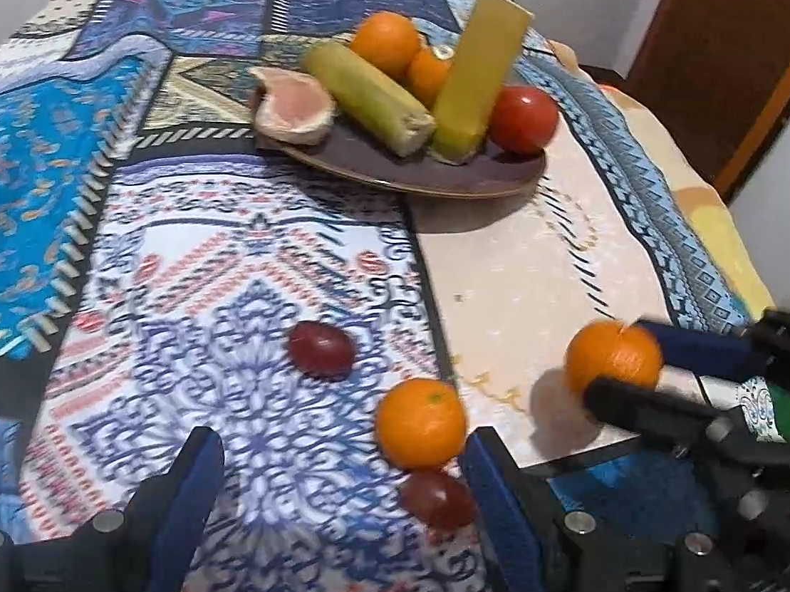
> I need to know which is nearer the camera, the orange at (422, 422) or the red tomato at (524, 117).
orange
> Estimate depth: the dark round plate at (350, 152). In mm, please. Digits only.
243
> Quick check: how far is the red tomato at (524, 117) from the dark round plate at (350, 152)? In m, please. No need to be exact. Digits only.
0.11
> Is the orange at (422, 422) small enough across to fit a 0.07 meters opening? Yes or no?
yes
